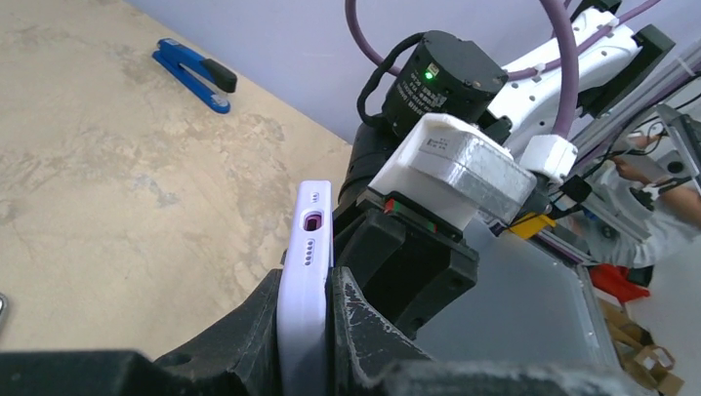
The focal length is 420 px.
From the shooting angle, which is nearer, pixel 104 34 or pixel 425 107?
pixel 425 107

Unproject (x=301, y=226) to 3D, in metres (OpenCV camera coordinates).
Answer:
(-0.015, 0.009, 0.124)

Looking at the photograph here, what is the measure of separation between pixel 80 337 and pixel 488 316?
58.4 cm

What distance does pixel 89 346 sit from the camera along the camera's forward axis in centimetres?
36.1

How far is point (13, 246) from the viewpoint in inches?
14.88

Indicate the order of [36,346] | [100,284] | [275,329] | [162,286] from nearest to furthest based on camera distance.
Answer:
[275,329] → [36,346] → [100,284] → [162,286]

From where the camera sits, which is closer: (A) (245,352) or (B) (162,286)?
(A) (245,352)

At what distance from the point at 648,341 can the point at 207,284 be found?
117.83 inches

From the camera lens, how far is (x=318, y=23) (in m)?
0.730

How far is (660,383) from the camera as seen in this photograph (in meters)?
2.380

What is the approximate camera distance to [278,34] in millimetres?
755

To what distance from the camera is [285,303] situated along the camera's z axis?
3.98 inches

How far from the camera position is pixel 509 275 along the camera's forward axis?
818mm

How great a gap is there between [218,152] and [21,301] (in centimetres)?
31.5

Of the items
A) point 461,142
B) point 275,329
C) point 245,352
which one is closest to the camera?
point 245,352

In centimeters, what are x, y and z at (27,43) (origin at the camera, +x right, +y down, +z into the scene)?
(-43.3, -20.8, 54.4)

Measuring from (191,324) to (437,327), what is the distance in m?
0.354

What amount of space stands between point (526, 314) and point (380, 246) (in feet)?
2.175

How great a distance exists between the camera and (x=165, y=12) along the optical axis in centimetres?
76.5

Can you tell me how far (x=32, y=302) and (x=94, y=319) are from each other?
52 mm

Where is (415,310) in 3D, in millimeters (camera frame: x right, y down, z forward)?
(35, 62, 229)

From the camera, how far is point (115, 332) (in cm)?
38.0

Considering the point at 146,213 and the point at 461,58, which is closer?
the point at 461,58
